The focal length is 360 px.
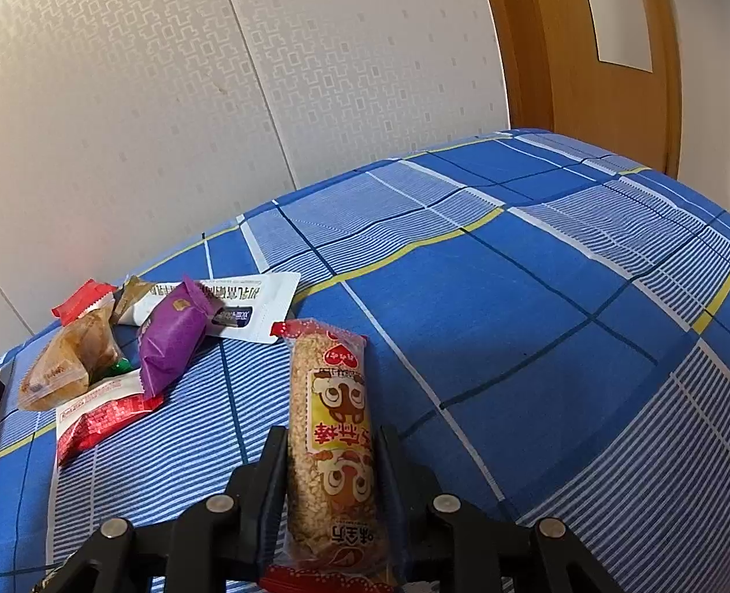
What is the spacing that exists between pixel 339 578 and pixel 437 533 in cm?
3.4

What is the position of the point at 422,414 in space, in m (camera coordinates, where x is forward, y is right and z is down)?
(0.131, 0.023, 0.045)

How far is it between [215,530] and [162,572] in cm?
1.8

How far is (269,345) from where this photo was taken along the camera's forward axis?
17.9 cm

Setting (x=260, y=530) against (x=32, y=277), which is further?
(x=32, y=277)

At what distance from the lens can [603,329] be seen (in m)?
0.143

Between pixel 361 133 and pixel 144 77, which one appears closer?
pixel 144 77

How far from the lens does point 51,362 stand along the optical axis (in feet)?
0.487

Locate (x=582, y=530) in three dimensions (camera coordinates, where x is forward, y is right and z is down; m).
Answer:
(0.080, 0.074, 0.072)

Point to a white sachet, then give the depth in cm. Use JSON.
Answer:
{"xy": [247, 304], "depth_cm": 19.3}

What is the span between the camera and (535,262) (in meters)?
0.193

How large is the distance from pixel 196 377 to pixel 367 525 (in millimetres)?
130

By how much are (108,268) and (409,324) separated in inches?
14.11

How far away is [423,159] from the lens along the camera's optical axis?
1.170ft

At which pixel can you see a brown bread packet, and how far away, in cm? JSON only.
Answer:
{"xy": [68, 362], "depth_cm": 14.8}

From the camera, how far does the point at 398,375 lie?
5.84 inches

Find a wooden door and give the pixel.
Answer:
[593,44]

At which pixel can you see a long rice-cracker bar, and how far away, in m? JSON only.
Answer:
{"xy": [334, 448], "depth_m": 0.101}

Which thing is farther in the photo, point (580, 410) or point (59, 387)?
point (59, 387)

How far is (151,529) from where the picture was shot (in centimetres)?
5.8

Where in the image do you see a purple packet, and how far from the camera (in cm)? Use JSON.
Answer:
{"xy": [172, 339], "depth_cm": 16.4}

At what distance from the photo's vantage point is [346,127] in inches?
15.57
